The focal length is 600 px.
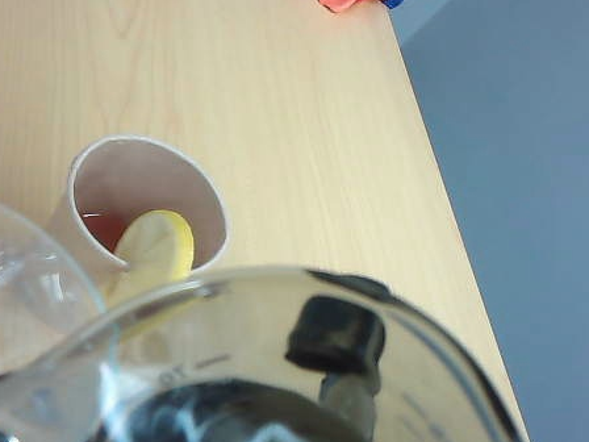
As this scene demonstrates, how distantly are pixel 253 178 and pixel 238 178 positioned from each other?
0.047ft

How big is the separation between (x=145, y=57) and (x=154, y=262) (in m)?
0.270

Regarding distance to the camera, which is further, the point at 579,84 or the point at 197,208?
the point at 579,84

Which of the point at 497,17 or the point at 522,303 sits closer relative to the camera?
the point at 522,303

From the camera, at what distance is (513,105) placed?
1.876m

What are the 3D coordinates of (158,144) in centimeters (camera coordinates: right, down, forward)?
(-6.5, -3.7, 29.8)

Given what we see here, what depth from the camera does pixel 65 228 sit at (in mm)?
261

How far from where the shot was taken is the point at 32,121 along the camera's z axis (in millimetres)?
379

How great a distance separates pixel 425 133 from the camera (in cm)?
71.4

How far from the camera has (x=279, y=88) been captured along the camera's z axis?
56.5 centimetres

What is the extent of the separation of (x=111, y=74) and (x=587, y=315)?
1431mm

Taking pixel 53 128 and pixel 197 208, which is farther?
pixel 53 128

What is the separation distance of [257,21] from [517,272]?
1.356 meters

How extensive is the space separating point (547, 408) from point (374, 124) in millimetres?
1223

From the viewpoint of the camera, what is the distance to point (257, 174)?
0.483 meters

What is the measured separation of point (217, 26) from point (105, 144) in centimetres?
30.8

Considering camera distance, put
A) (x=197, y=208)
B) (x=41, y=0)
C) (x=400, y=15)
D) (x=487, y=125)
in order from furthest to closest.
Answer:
(x=400, y=15), (x=487, y=125), (x=41, y=0), (x=197, y=208)

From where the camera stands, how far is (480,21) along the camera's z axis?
209.5 cm

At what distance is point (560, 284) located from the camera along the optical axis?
1587 mm

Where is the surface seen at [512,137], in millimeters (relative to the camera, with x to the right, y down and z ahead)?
(687, -265, 1849)

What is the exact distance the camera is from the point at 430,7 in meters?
2.282

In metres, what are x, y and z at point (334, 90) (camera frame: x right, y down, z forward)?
(0.042, -0.137, 0.630)

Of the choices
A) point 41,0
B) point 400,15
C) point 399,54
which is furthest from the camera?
point 400,15
